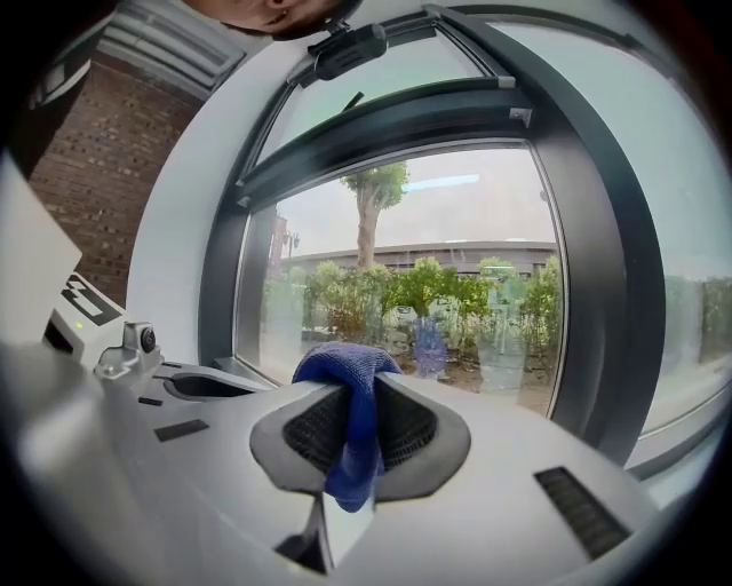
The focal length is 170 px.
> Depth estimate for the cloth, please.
approx. 8.7 centimetres
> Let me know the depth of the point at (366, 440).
approx. 8.6 centimetres
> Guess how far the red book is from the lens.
There isn't a red book in this view.
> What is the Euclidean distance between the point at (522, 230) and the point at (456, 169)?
approx. 16.9 centimetres
